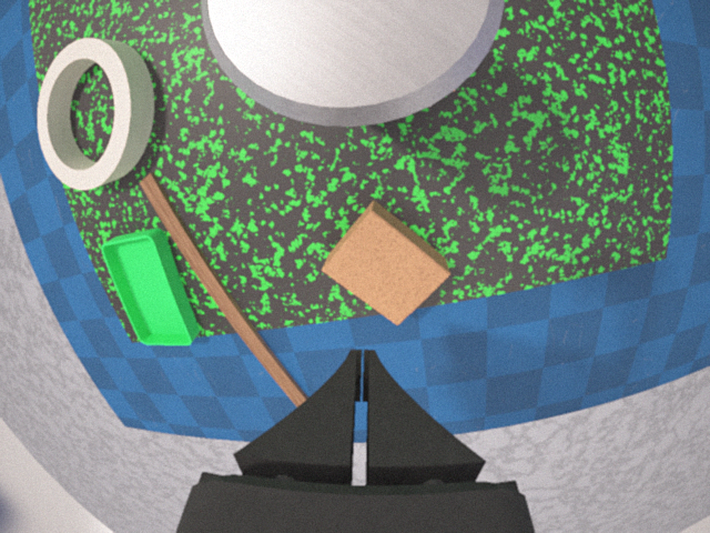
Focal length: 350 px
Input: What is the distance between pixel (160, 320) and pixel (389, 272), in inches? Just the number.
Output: 7.5
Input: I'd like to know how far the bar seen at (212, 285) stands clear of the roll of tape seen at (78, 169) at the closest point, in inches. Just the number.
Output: 0.5
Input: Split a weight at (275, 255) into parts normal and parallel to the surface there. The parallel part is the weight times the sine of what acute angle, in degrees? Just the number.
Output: 0
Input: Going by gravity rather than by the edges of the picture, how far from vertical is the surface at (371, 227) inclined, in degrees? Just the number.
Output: 90
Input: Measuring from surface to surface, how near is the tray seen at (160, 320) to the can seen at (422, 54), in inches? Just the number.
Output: 5.6
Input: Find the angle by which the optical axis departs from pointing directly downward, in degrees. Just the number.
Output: 26
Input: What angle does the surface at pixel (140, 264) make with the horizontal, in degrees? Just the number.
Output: 0
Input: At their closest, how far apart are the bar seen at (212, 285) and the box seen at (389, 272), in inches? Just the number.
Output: 3.1
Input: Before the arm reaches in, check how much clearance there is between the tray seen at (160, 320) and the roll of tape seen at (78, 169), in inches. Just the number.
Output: 1.6
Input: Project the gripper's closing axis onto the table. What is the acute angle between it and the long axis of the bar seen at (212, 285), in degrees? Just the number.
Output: 61
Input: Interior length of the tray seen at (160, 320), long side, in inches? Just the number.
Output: 3.4
